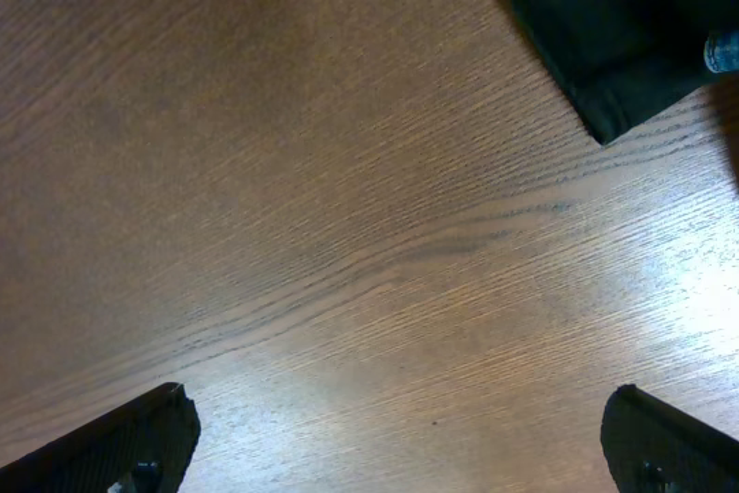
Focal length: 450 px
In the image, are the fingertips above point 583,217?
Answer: No.
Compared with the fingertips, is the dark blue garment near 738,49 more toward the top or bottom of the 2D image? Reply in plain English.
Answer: The dark blue garment near 738,49 is nearer the top of the 2D image than the fingertips.
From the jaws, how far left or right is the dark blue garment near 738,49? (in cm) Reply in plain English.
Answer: The left-right offset of the dark blue garment near 738,49 with respect to the end effector is 11.5 centimetres to the right.
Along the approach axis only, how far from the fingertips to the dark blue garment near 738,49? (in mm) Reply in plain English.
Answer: The axial distance from the jaws to the dark blue garment near 738,49 is 93 millimetres.
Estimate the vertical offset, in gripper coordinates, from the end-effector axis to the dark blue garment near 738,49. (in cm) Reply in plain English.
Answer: The gripper's vertical error to the dark blue garment near 738,49, expressed in its own frame, is 6.9 centimetres up.
